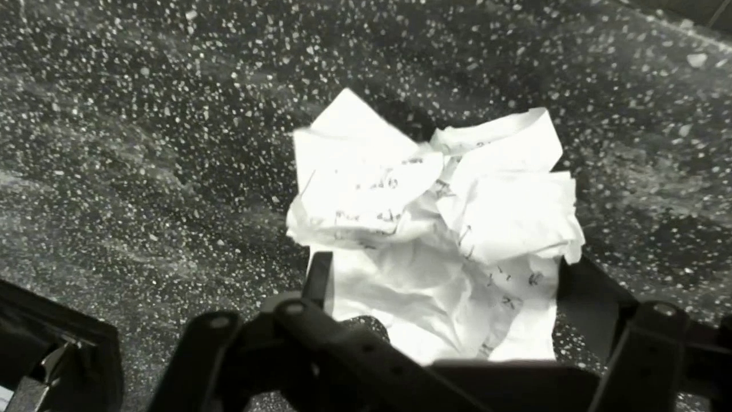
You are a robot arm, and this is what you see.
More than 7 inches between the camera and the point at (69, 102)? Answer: Yes
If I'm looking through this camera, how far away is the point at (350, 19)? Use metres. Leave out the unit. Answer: 0.159
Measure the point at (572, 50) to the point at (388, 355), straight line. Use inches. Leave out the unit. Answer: 4.8
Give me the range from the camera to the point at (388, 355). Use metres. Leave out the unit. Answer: 0.090
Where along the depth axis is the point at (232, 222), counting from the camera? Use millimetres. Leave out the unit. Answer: 229
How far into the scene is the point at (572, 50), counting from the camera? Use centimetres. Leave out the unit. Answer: 14.6
